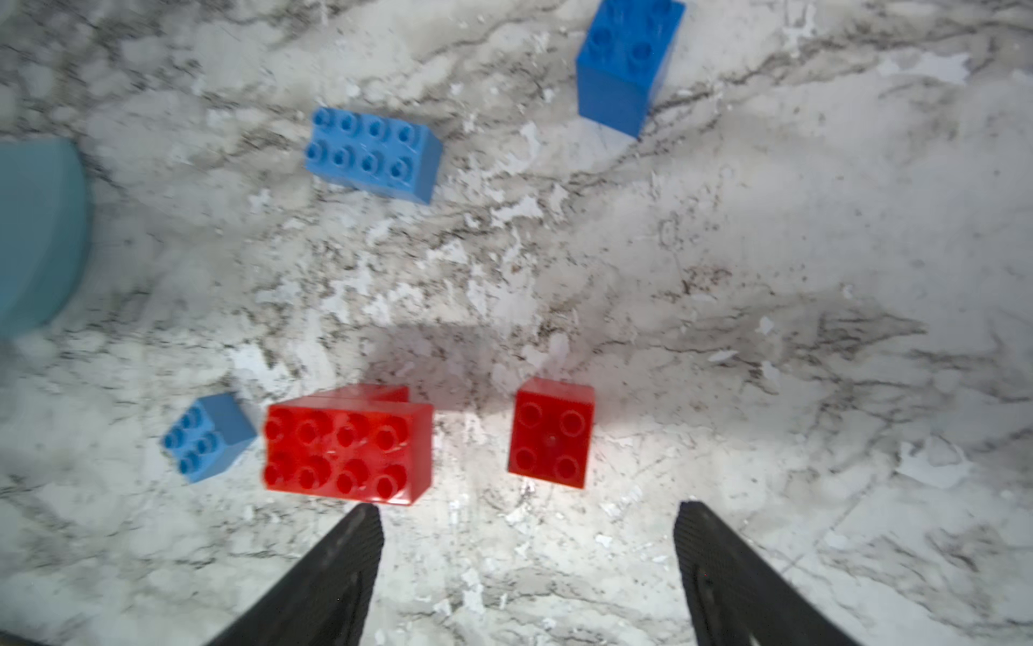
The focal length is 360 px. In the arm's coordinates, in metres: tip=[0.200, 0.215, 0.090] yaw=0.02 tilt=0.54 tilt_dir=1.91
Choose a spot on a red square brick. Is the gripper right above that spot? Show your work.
Red square brick: at (551, 431)
Spot straight below the gripper: (543, 468)
Offset right in the image ≈ 0.003 m
Offset up in the image ≈ 0.014 m
Image right, in the arm's axes = (cos(yaw), sin(yaw)) = (cos(0.02), sin(0.02)) = (1.000, 0.020)
Image up, in the arm's axes = (-sin(yaw), cos(yaw)) = (-0.020, 1.000)
Move = offset right * image right + offset up * image up = 0.003 * (1.000, 0.020) + 0.014 * (-0.020, 1.000) = (0.003, 0.014) m
Target = tip + move = (0.200, 0.215) + (0.003, 0.014) = (0.203, 0.229) m
Distance to move = sqrt(0.003^2 + 0.014^2) = 0.014 m
Lined up (within 0.02 m)? 0.014 < 0.02, so yes
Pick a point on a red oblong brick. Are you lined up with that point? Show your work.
Red oblong brick: at (346, 450)
Spot straight below the gripper: (543, 468)
Offset right in the image ≈ -0.072 m
Offset up in the image ≈ 0.007 m
Image right, in the arm's axes = (cos(yaw), sin(yaw)) = (cos(0.02), sin(0.02)) = (1.000, 0.020)
Image up, in the arm's axes = (-sin(yaw), cos(yaw)) = (-0.020, 1.000)
Move = offset right * image right + offset up * image up = -0.072 * (1.000, 0.020) + 0.007 * (-0.020, 1.000) = (-0.072, 0.006) m
Target = tip + move = (0.200, 0.215) + (-0.072, 0.006) = (0.128, 0.221) m
Distance to move = sqrt((-0.072)^2 + 0.006^2) = 0.072 m
Lined up (within 0.02 m)? 0.072 >= 0.02, so no
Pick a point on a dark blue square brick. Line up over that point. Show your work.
Dark blue square brick: at (629, 61)
Spot straight below the gripper: (543, 468)
Offset right in the image ≈ 0.032 m
Offset up in the image ≈ 0.144 m
Image right, in the arm's axes = (cos(yaw), sin(yaw)) = (cos(0.02), sin(0.02)) = (1.000, 0.020)
Image up, in the arm's axes = (-sin(yaw), cos(yaw)) = (-0.020, 1.000)
Move = offset right * image right + offset up * image up = 0.032 * (1.000, 0.020) + 0.144 * (-0.020, 1.000) = (0.029, 0.145) m
Target = tip + move = (0.200, 0.215) + (0.029, 0.145) = (0.229, 0.360) m
Distance to move = sqrt(0.029^2 + 0.145^2) = 0.148 m
Lined up already (within 0.02 m)? 0.148 >= 0.02, so no
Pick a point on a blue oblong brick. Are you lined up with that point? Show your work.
Blue oblong brick: at (372, 153)
Spot straight below the gripper: (543, 468)
Offset right in the image ≈ -0.085 m
Offset up in the image ≈ 0.130 m
Image right, in the arm's axes = (cos(yaw), sin(yaw)) = (cos(0.02), sin(0.02)) = (1.000, 0.020)
Image up, in the arm's axes = (-sin(yaw), cos(yaw)) = (-0.020, 1.000)
Move = offset right * image right + offset up * image up = -0.085 * (1.000, 0.020) + 0.130 * (-0.020, 1.000) = (-0.088, 0.128) m
Target = tip + move = (0.200, 0.215) + (-0.088, 0.128) = (0.112, 0.343) m
Distance to move = sqrt((-0.088)^2 + 0.128^2) = 0.155 m
Lined up (within 0.02 m)? 0.155 >= 0.02, so no
